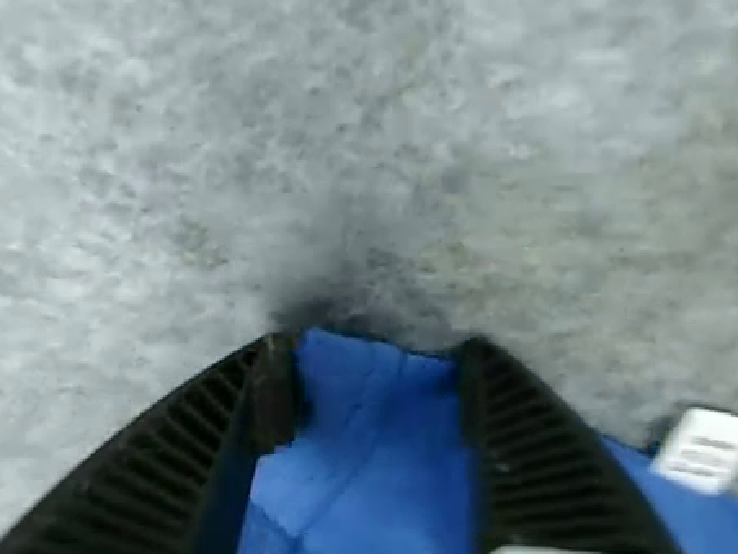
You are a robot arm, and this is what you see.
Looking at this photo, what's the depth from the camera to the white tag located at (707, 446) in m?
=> roughly 0.138 metres
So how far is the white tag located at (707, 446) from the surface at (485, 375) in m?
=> roughly 0.051 metres
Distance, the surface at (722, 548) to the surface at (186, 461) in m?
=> roughly 0.100 metres
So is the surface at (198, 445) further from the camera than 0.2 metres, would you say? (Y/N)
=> N
